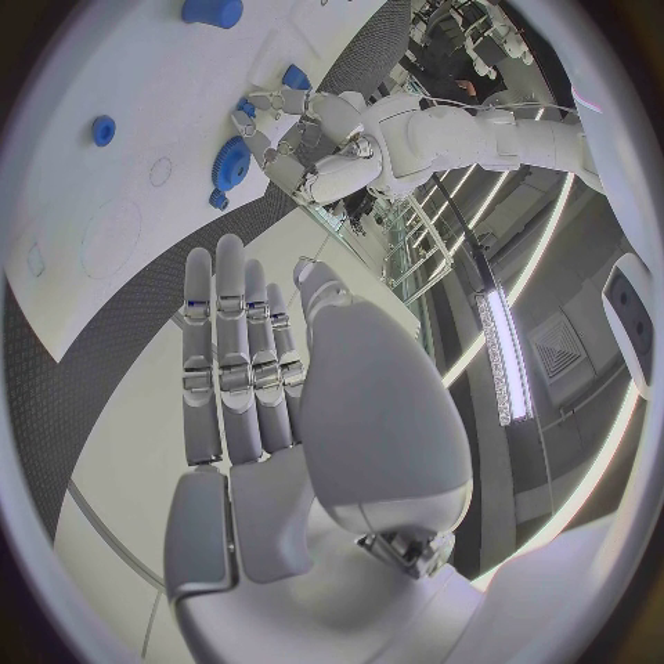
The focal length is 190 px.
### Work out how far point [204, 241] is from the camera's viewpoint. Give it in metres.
It's about 0.243 metres away.

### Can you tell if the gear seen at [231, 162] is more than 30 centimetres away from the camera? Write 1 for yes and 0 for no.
0

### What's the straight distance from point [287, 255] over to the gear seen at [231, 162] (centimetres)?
Just about 80.7 centimetres.

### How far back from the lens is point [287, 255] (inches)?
Roughly 37.2 inches from the viewpoint.

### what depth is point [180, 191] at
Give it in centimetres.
It's roughly 13.6 centimetres from the lens.

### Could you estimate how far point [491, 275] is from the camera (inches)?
Its depth is about 17.9 inches.

